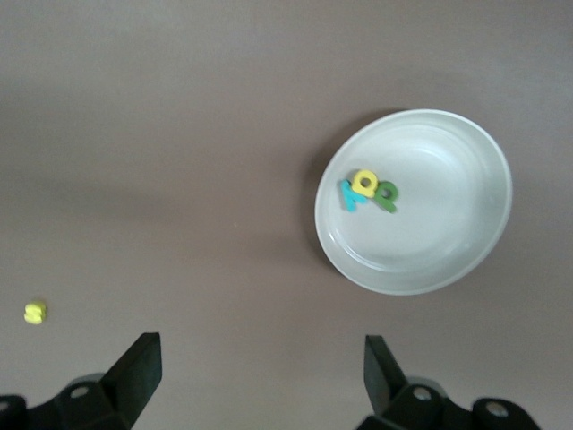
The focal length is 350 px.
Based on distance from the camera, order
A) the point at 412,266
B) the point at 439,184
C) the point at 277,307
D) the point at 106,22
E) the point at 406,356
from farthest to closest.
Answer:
1. the point at 406,356
2. the point at 277,307
3. the point at 412,266
4. the point at 439,184
5. the point at 106,22

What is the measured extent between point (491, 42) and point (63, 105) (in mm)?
414

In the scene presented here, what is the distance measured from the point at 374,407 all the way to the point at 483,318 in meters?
0.37

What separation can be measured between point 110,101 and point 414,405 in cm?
35.6

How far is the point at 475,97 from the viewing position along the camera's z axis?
336mm

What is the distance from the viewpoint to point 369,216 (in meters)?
0.37

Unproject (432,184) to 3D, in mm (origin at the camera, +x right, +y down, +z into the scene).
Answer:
(151, -34, 362)

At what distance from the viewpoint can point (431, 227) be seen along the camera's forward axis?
0.38 metres

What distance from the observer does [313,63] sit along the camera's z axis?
32.4 cm

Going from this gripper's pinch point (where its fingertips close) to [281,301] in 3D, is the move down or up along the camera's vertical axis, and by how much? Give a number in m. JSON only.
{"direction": "down", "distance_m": 0.042}

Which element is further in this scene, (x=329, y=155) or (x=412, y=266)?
(x=412, y=266)

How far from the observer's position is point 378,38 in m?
0.32

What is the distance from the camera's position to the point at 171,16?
0.31 m

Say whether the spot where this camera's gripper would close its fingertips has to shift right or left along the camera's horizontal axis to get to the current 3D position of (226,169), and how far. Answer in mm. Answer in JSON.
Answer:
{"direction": "left", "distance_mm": 53}

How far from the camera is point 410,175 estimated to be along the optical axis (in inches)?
14.13

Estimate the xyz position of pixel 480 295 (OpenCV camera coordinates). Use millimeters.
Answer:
(231, 95, 415)

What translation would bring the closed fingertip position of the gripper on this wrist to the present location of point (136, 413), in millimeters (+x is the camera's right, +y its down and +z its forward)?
(-45, 12, -38)

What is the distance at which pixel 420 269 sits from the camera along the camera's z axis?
0.39 meters

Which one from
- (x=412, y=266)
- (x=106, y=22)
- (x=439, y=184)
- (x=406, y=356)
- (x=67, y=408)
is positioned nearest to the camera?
(x=67, y=408)

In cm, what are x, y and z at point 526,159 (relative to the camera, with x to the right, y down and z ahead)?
(24.8, -5.9, 35.8)

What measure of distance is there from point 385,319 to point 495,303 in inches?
5.31

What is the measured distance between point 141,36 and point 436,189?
325mm

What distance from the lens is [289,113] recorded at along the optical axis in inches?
13.37

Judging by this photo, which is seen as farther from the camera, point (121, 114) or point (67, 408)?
point (121, 114)

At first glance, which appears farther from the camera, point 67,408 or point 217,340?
point 217,340

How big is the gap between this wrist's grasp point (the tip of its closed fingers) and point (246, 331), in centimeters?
28.5

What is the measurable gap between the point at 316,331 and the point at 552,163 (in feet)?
1.05
